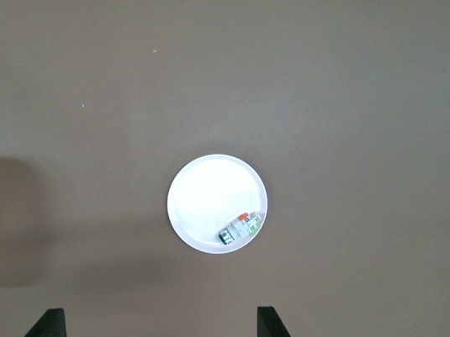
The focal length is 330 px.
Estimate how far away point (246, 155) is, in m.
0.610
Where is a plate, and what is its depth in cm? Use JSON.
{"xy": [217, 187], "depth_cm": 61.1}
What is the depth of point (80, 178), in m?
0.624
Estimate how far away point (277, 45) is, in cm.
59.2
